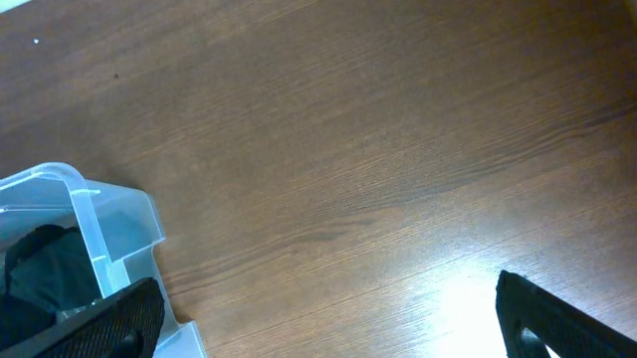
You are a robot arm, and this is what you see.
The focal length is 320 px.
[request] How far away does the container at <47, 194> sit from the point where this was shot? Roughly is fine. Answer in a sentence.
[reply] The container at <47, 194> has a depth from the camera of 31 cm.
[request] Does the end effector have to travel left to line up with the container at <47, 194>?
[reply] yes
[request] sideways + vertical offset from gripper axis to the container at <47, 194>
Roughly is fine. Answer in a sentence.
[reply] The sideways and vertical offset from the gripper's axis to the container at <47, 194> is 26 cm to the left and 7 cm down.
